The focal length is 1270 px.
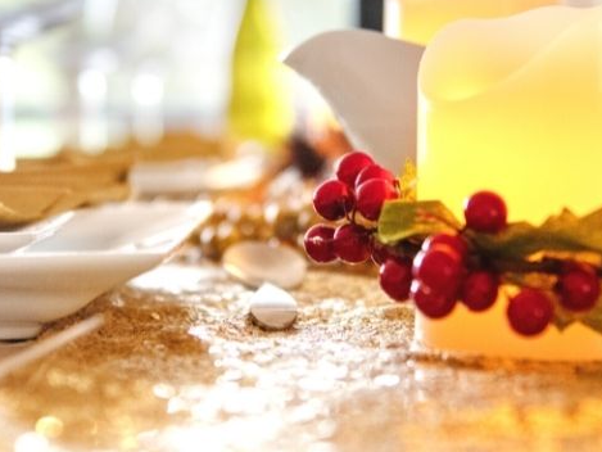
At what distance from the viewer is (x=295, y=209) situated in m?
0.72

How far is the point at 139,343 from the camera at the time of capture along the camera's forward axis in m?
0.45

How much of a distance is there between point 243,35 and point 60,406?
198 cm

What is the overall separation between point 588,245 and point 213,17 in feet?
8.52

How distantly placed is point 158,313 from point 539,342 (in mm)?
166

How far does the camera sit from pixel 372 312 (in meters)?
0.53

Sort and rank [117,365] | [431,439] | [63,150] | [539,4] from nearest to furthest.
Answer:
[431,439] → [117,365] → [539,4] → [63,150]

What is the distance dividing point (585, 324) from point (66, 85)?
247 cm

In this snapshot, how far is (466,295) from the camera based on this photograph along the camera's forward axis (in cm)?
38

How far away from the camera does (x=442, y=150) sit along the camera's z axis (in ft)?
1.43

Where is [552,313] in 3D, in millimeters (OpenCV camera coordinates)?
(75, 26, 378)

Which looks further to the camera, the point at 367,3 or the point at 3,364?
the point at 367,3

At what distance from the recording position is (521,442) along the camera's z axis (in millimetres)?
313

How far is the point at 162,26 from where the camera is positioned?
189 cm

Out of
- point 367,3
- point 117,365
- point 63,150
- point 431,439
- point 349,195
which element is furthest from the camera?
point 367,3

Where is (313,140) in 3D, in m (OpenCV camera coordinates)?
(0.01, -0.10, 1.43)

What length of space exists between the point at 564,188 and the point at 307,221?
31 centimetres

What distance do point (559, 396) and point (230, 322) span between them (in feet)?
0.55

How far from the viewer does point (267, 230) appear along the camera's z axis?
716 millimetres

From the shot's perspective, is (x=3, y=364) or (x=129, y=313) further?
(x=129, y=313)

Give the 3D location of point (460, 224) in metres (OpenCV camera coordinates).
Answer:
(0.05, 0.00, 0.41)

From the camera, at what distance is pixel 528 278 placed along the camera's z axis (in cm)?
39

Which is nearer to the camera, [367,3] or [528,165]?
[528,165]
